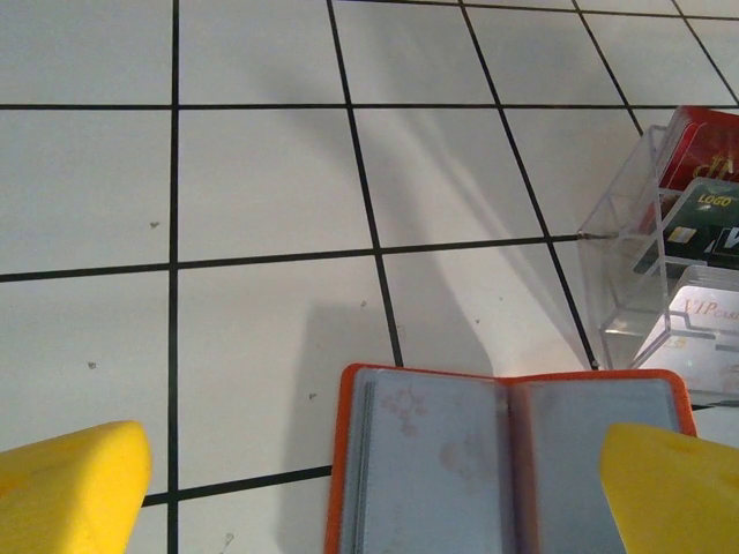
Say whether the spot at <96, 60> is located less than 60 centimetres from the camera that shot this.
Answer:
yes
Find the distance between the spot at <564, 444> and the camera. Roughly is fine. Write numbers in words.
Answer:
eighteen centimetres
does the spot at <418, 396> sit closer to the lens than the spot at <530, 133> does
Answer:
yes
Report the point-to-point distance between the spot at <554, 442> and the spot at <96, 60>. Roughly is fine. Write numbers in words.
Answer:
thirty-one centimetres
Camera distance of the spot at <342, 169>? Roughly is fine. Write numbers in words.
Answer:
twenty-six centimetres
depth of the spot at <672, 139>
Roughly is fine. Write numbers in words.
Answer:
twenty-one centimetres
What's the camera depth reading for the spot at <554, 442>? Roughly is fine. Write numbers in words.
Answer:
eighteen centimetres
